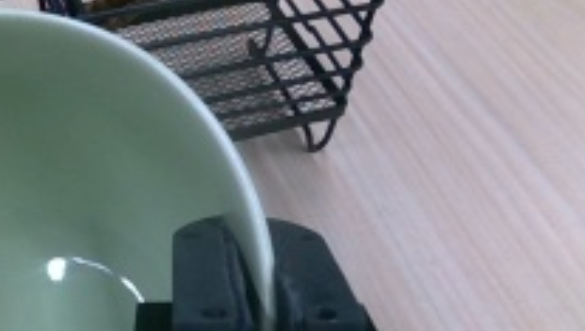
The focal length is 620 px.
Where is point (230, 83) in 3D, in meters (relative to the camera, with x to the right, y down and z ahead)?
(-0.029, -0.037, 0.287)

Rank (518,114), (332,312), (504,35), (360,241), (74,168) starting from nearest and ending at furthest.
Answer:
(332,312) → (74,168) → (360,241) → (518,114) → (504,35)

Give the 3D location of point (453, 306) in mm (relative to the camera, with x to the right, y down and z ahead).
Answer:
(58, 53, 235)

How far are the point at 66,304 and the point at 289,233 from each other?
0.303 feet

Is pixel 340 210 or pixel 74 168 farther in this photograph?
pixel 340 210

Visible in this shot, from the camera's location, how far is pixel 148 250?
0.515 ft

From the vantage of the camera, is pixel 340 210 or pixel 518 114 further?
pixel 518 114

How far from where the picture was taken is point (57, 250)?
6.53 inches

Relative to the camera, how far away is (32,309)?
6.35 inches

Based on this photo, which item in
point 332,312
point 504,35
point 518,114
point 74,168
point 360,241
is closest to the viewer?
point 332,312

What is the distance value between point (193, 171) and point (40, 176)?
0.063 meters

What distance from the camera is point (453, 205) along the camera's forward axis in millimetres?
268

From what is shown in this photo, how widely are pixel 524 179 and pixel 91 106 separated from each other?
208 mm

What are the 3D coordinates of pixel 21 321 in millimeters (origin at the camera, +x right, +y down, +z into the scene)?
(-76, 43, 160)

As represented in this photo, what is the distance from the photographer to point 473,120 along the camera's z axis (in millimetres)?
304

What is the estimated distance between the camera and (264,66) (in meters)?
0.296

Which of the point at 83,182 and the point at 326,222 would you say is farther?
the point at 326,222

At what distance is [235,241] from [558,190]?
22.2 centimetres

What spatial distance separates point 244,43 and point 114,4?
94 millimetres

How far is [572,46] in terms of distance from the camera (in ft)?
1.165

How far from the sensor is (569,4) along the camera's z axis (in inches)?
14.97

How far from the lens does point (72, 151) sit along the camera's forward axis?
154 mm

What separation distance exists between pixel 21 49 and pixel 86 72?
15 millimetres
